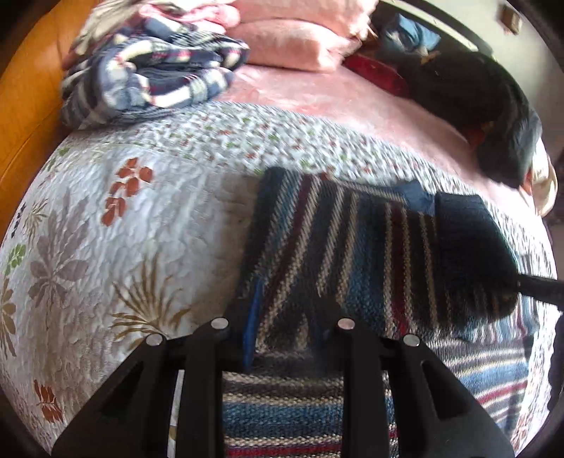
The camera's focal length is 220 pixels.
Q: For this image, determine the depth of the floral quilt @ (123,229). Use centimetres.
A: 18.5 cm
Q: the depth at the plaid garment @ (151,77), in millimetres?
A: 213 mm
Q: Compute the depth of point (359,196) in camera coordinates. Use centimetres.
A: 22.5 cm
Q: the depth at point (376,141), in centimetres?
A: 30.9 cm
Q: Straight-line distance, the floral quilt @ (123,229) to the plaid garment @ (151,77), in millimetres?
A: 226 mm
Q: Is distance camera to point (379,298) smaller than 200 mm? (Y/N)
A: Y
